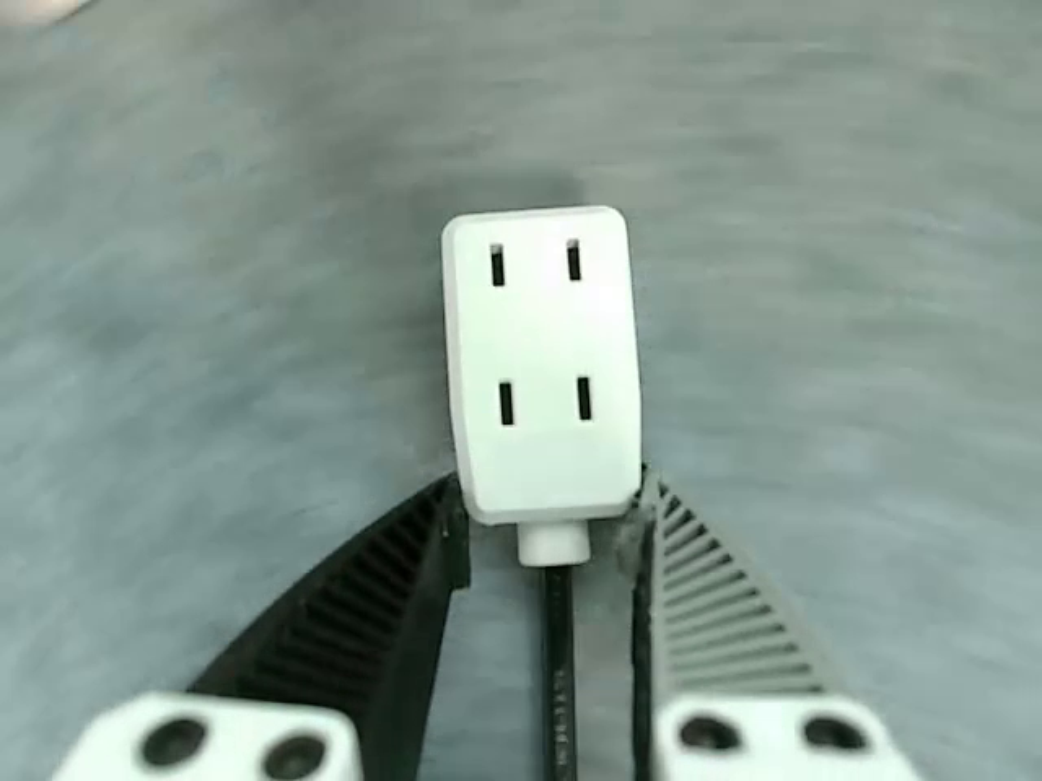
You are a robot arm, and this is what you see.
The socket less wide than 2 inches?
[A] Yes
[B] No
[A] Yes
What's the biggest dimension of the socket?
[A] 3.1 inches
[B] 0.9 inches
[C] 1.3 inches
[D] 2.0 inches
[D] 2.0 inches
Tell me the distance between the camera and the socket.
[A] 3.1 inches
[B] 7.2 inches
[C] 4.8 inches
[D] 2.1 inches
[C] 4.8 inches
